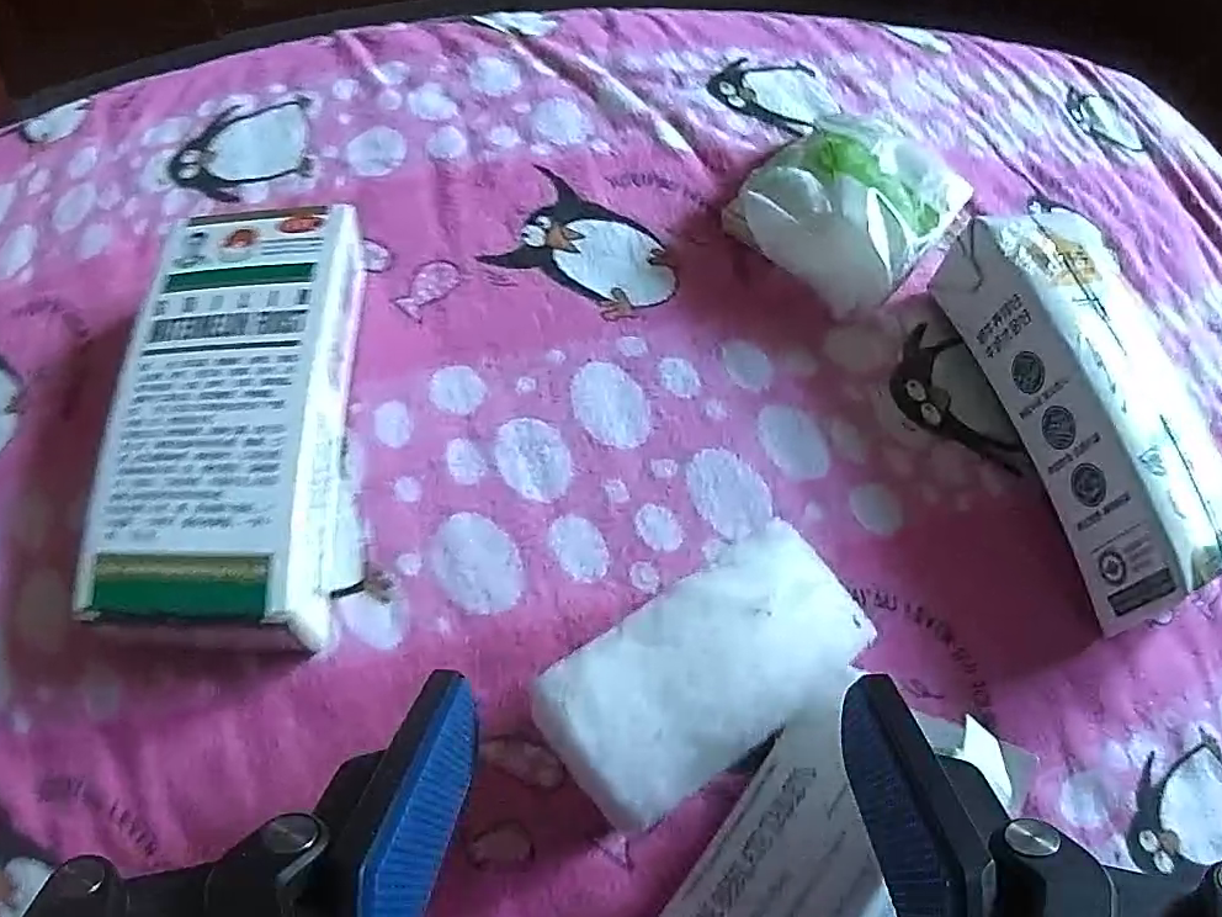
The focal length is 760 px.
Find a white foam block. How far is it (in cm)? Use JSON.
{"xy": [644, 713], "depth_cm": 11.9}
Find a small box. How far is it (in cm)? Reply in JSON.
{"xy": [221, 507], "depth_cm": 13.0}
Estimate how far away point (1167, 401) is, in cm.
17.5
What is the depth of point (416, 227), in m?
0.198
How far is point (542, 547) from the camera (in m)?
0.169
